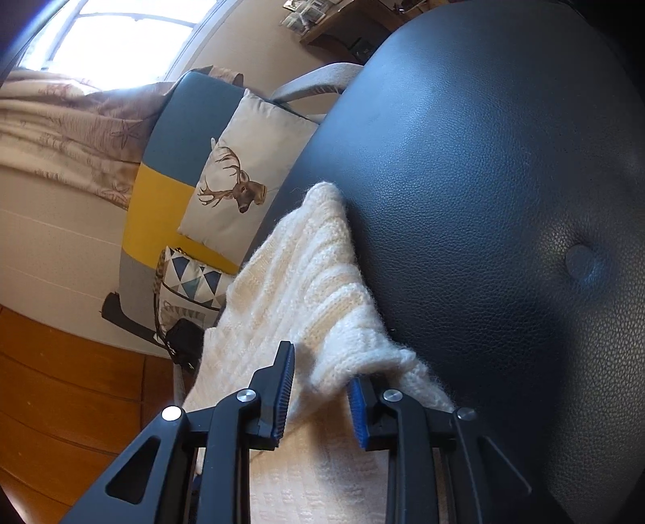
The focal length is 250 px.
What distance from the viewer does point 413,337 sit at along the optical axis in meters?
0.11

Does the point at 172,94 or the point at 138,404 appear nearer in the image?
the point at 172,94

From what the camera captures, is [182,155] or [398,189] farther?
[182,155]

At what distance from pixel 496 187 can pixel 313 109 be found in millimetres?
959

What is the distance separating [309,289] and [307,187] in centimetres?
13.0

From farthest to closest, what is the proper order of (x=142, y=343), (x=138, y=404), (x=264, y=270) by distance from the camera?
(x=142, y=343)
(x=138, y=404)
(x=264, y=270)

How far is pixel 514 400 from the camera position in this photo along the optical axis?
0.197 ft

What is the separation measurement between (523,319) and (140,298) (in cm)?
121.9

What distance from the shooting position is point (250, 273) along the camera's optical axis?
9.64 inches

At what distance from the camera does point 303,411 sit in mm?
127

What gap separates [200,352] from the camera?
2.614ft

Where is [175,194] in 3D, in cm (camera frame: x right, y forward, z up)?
(-49.1, 72.4, 30.2)

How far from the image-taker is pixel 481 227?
0.291 ft

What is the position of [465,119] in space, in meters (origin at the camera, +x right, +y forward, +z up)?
(0.085, 0.100, 0.093)

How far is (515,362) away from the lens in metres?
0.07

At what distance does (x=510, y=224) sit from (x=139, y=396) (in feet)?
5.67

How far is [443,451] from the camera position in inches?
2.45

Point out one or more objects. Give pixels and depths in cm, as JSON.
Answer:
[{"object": "deer-print cushion", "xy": [238, 177], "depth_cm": 62.8}, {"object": "black bag", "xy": [183, 342], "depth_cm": 78.4}, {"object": "black leather seat", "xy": [463, 181], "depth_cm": 10.0}, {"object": "sweater", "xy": [298, 274], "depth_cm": 16.8}, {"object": "triangle-pattern cushion", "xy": [190, 282], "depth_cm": 77.8}]
